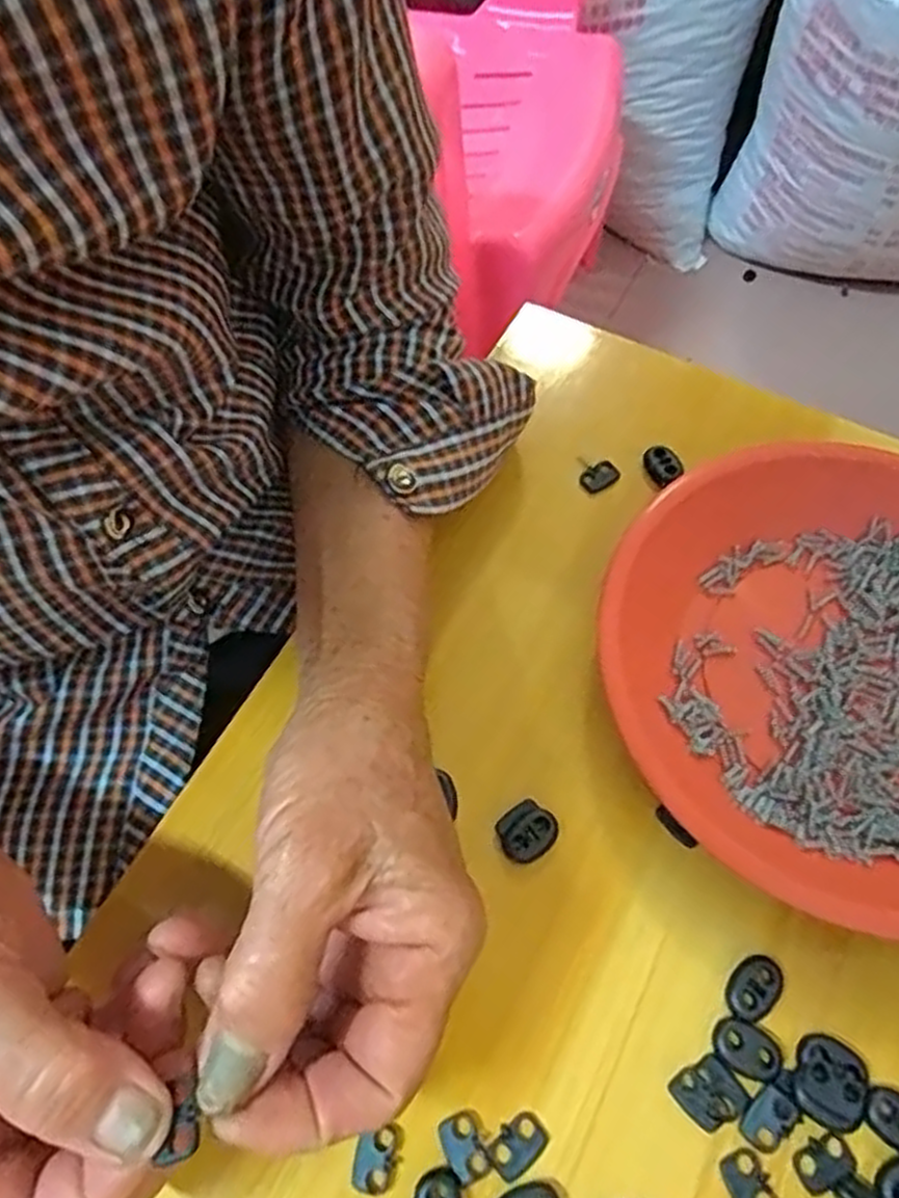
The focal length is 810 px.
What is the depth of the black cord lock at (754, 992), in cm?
27.0
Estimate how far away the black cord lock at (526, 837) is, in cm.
29.6
